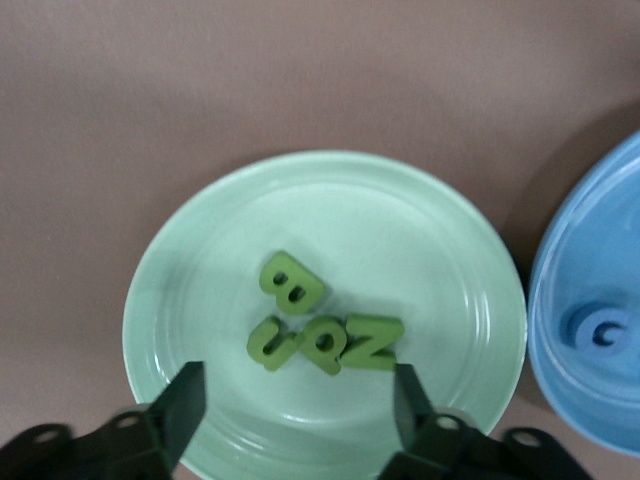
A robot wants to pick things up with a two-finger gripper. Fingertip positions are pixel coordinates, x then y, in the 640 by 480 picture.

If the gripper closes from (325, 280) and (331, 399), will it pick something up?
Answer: No

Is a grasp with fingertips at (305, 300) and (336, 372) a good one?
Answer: No

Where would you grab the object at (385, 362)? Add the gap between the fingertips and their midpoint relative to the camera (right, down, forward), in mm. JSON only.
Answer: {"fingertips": [[307, 373], [336, 299]], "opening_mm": 47, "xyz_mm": [-1, 50, 208]}

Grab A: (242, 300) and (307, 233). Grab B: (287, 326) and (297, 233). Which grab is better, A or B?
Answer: A

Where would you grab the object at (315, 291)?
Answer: [[241, 277], [342, 286]]

